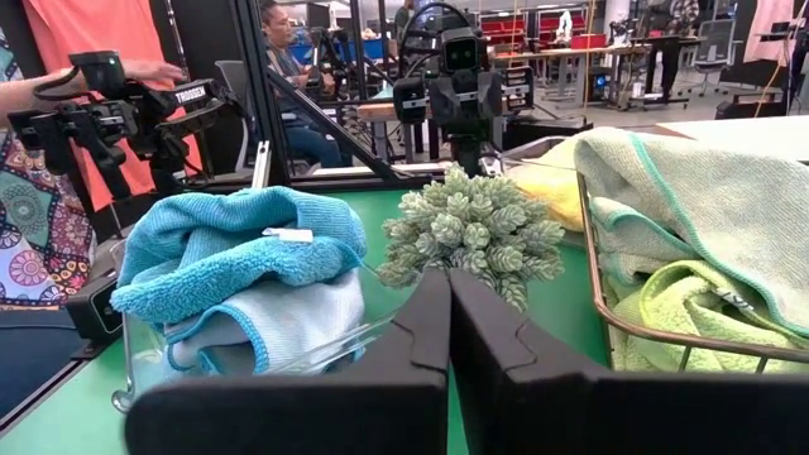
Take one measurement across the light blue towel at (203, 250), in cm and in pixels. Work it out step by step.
Physical size: about 16.5 cm
Endpoints: (120, 274), (351, 210)
Size in the image = sqrt((351 - 120)^2 + (274 - 210)^2) = 240 px
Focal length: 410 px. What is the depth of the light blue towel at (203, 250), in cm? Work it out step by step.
Depth = focal length * physical size / size in the image = 410 * 16.5 / 240 = 28.2 cm
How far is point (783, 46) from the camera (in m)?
3.622
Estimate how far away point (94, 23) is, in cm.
306.7
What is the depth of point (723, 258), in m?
0.274
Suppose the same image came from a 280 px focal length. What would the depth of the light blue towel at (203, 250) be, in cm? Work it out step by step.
Depth = focal length * physical size / size in the image = 280 * 16.5 / 240 = 19.2 cm
